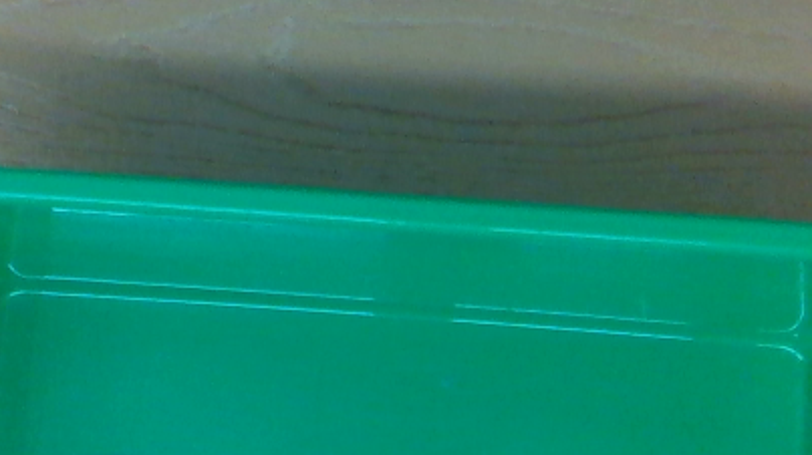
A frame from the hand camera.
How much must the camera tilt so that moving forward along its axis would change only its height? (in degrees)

6°

